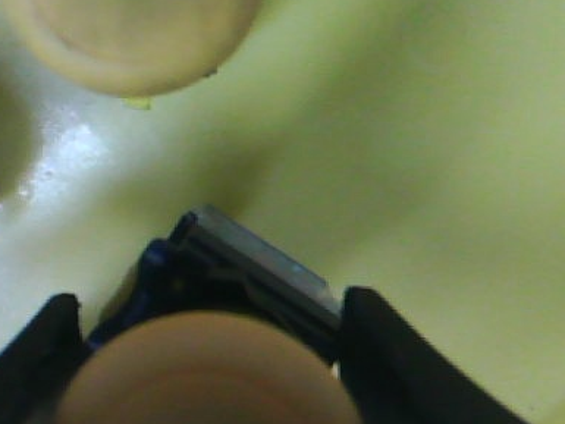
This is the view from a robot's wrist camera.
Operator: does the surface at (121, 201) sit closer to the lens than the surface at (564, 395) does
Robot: yep
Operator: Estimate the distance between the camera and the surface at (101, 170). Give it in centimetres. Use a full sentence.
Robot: Judging by eye, the surface at (101, 170) is 17.5 cm from the camera.
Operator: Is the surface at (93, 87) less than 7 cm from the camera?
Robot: nope
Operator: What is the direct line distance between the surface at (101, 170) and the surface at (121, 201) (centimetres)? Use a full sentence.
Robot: The real-world distance between the surface at (101, 170) and the surface at (121, 201) is approximately 0.9 cm.
